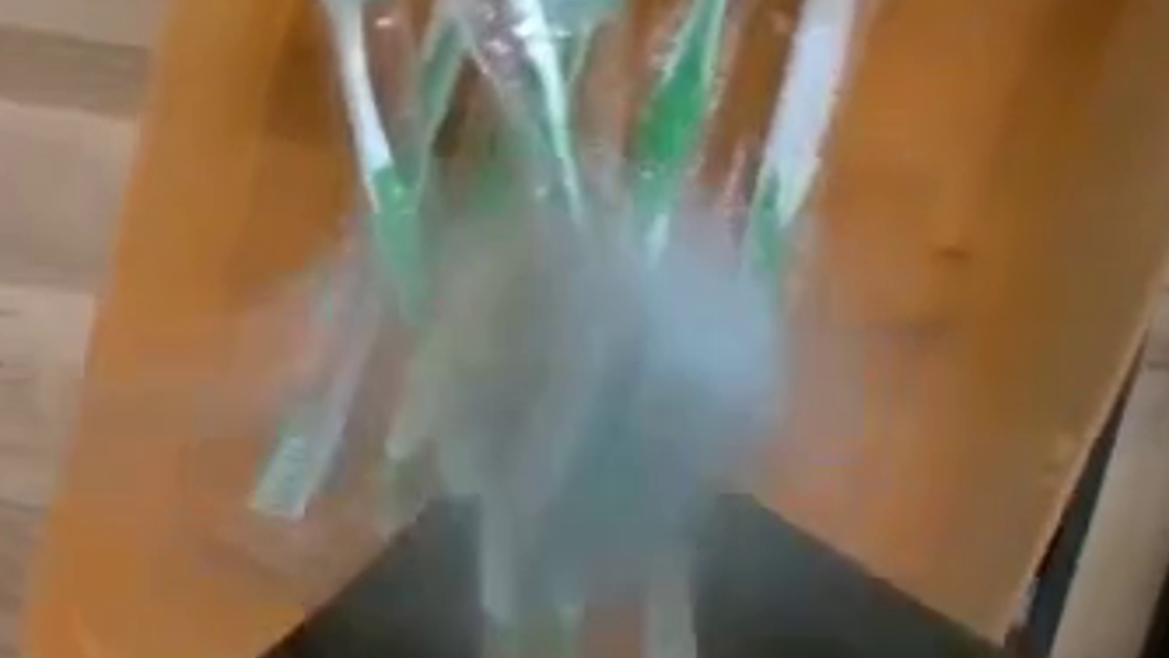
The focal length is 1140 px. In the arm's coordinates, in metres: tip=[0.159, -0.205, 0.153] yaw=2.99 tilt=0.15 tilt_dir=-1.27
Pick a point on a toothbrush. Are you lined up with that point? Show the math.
Toothbrush: pixel (817, 61)
Going straight down, the gripper lands at: (585, 287)
Gap right in the picture ≈ 0.051 m
Gap up in the picture ≈ 0.046 m
Picture right, in the arm's axes = (cos(yaw), sin(yaw)) = (cos(2.99), sin(2.99)) = (-0.989, 0.151)
Picture up, in the arm's axes = (-sin(yaw), cos(yaw)) = (-0.151, -0.989)
Move = gap right × picture right + gap up × picture up = 0.051 × (-0.989, 0.151) + 0.046 × (-0.151, -0.989) = (-0.057, -0.038) m
New position = tip + move = (0.159, -0.205) + (-0.057, -0.038) = (0.102, -0.243) m
Distance to move = √((-0.057)² + (-0.038)²) = 0.069 m
Lined up (within 0.02 m)? 0.069 ≥ 0.02, so no
